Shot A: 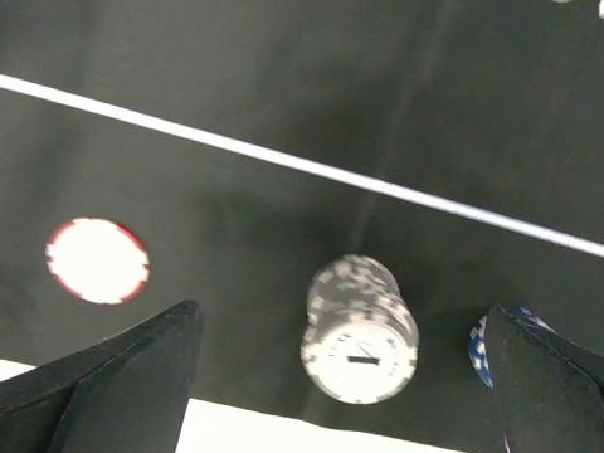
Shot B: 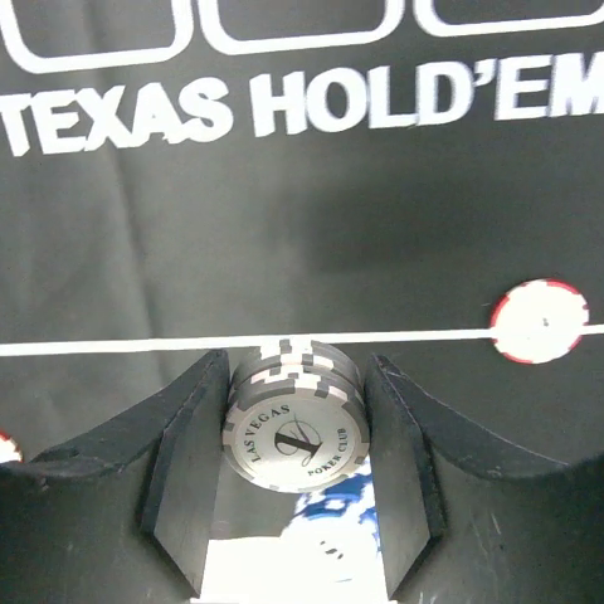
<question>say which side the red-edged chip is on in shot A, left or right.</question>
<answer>left</answer>
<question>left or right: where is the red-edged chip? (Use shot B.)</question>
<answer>right</answer>
